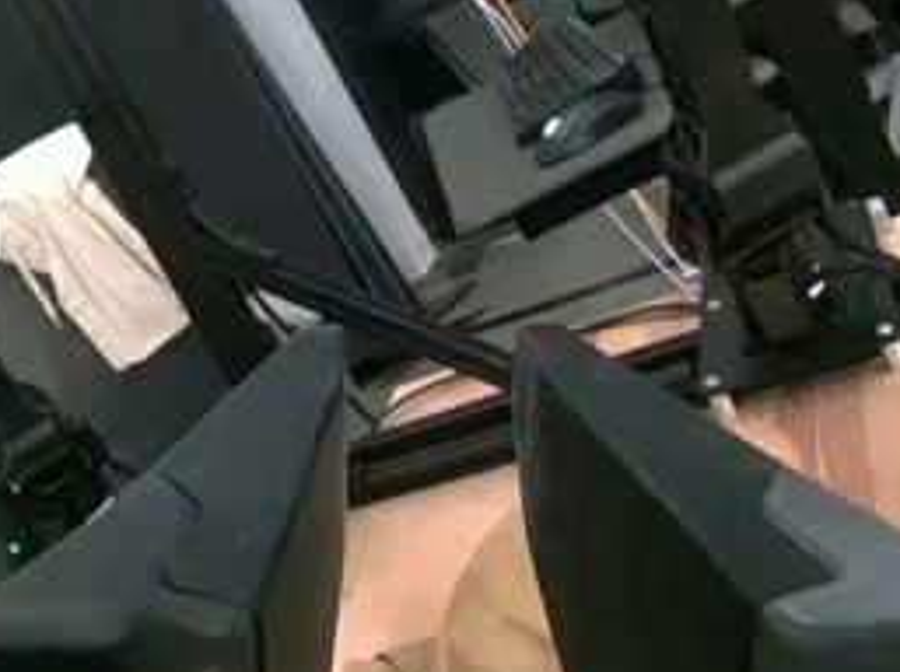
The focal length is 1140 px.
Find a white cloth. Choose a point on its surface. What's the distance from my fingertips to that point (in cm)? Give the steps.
Where the fingertips would meet: pixel (447, 369), depth ≈ 10.9 cm
White cloth: pixel (54, 229), depth ≈ 202.7 cm
Forward = object depth - fingertip depth = 202.7 - 10.9 = 191.8 cm
Right of the fingertips ≈ -51.4 cm
Down from the fingertips ≈ 7.7 cm
Distance = √(forward² + right² + down²) = √(191.8² + (-51.4)² + 7.7²) = 198.7 cm
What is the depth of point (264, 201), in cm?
354.4
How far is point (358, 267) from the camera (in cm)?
352.9
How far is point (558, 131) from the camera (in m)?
1.233
